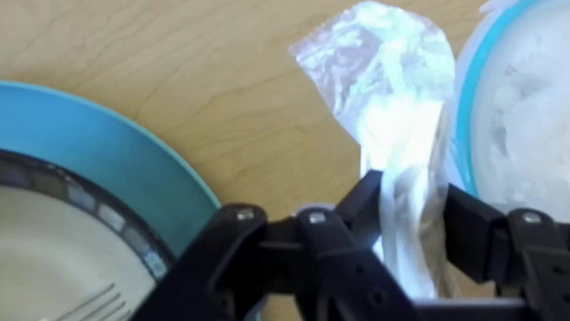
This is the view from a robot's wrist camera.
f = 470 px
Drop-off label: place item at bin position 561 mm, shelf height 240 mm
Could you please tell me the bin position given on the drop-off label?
The bin position is 561 mm.

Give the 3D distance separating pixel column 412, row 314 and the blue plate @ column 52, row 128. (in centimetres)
21.0 centimetres

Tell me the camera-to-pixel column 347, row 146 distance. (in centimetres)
27.0 centimetres

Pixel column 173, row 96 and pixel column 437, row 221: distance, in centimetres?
16.8 centimetres

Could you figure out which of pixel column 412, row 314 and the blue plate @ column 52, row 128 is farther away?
The blue plate @ column 52, row 128

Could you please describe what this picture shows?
A black gripper holds a shiny, whitish plastic-like item above a light wooden surface, with a dish and fork on a blue plate to the left and a blue-rimmed, translucent container to the right.

